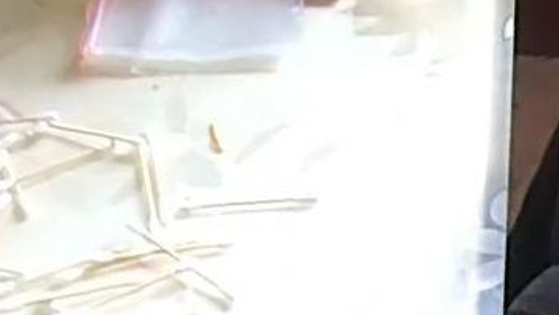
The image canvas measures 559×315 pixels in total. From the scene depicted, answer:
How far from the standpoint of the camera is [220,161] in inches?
19.03

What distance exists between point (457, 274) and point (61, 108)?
224 millimetres

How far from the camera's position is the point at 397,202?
0.461m

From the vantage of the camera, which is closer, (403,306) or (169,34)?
(403,306)

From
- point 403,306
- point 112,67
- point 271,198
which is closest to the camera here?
point 403,306

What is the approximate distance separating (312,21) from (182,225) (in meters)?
0.151

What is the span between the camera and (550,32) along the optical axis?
0.939 m

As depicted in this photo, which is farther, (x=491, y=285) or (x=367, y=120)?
(x=367, y=120)

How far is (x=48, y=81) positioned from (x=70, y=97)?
0.87 inches

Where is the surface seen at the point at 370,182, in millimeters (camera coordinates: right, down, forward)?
(44, 12, 471)

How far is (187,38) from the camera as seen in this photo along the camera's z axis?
536 millimetres

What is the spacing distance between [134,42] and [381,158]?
0.515 feet

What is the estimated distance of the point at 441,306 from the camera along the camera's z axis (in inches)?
16.48

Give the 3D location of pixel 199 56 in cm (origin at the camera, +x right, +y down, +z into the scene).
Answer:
(-4.4, -5.5, 52.8)

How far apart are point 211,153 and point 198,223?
4.6 centimetres

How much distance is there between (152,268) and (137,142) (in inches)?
3.10

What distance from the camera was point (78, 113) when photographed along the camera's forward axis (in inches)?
19.95

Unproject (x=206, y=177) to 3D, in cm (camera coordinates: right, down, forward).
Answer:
(-3.6, 1.0, 47.7)

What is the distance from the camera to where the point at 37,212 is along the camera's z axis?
472mm

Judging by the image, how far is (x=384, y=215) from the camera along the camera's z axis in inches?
17.94

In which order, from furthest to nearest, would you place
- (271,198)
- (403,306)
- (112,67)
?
(112,67) > (271,198) > (403,306)

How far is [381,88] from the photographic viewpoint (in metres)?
0.506

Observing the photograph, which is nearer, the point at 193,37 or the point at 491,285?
the point at 491,285
